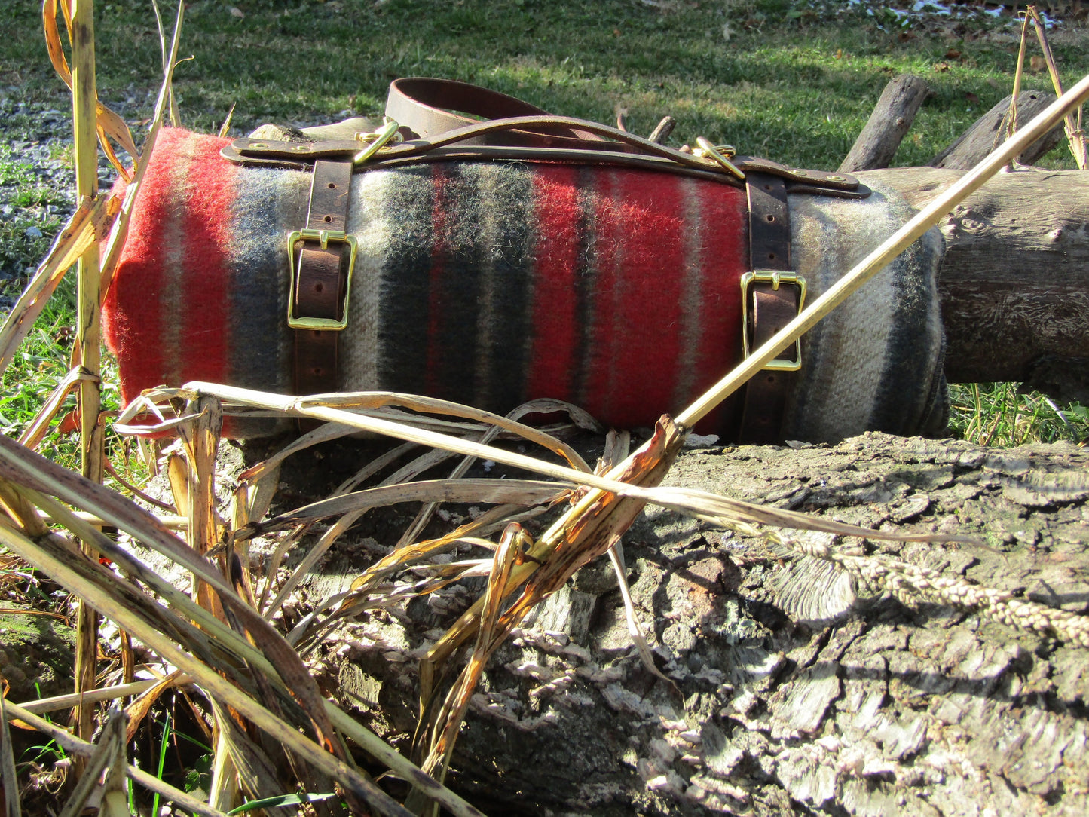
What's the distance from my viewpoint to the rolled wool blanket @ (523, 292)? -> 74.2 cm.
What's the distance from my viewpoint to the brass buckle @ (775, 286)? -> 74.1 cm.
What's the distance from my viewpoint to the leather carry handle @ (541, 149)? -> 77.8 cm.
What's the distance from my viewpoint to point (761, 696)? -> 58.2 cm.
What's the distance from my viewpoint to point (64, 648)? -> 75.1 cm.
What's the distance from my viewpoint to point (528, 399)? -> 76.5 cm.
